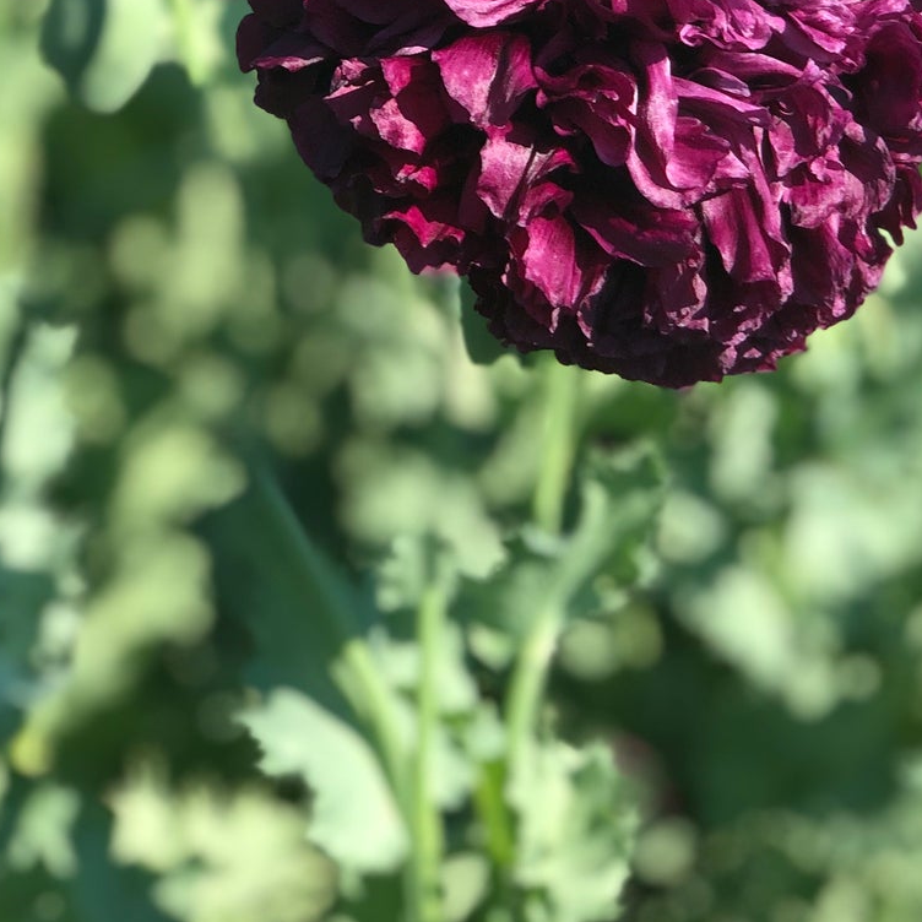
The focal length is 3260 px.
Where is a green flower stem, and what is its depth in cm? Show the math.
Pixel: (552, 525)
Opposite edges: (509, 795), (565, 364)
Apparent span = sqrt((565 - 509)**2 + (795 - 364)**2) = 435 px
Real span ~ 6.6 cm
Depth = focal length * real span / apparent span = 3260 * 6.6 / 435 = 49.5 cm
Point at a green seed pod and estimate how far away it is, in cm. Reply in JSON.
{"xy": [106, 27], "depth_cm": 47.9}
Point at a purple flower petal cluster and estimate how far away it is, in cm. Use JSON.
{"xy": [613, 20], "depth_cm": 41.6}
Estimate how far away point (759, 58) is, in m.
0.41
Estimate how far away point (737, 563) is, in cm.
67.6
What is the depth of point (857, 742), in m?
0.68
